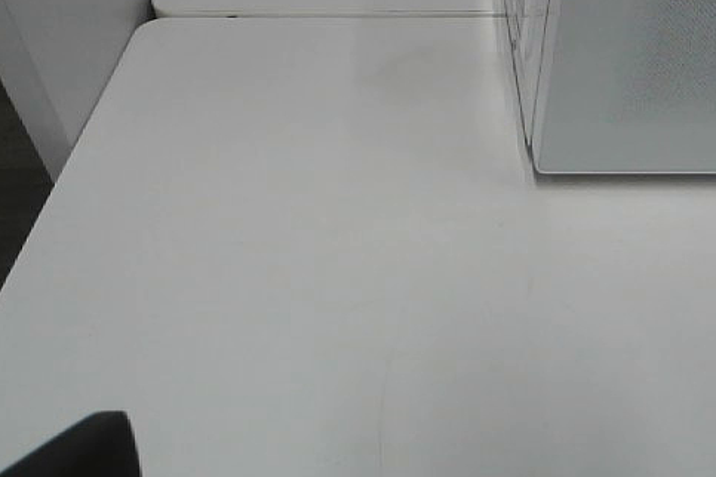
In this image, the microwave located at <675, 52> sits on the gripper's right.
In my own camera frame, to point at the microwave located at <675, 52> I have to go up.
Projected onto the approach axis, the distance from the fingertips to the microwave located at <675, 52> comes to 37 cm.
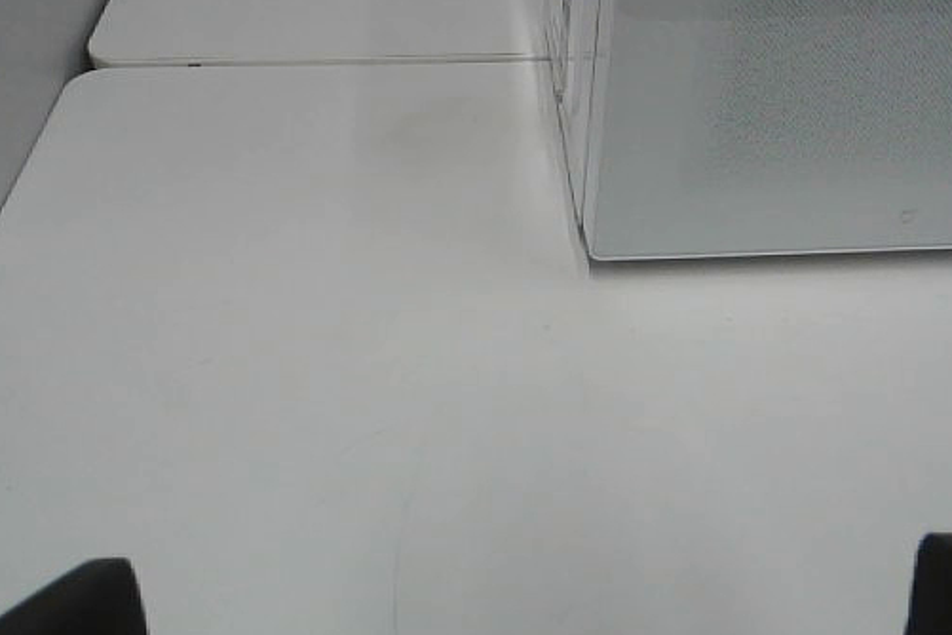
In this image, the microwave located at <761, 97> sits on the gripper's right.
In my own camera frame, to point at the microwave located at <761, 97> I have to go up.
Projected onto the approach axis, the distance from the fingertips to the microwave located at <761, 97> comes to 38 cm.
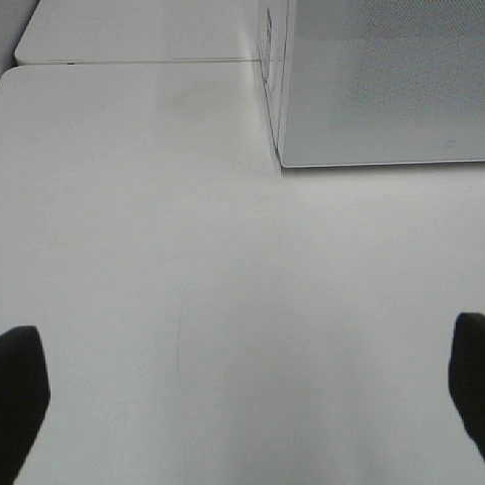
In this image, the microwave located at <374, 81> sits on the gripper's right.
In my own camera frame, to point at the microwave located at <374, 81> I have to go up.
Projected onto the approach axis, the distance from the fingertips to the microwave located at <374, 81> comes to 38 cm.
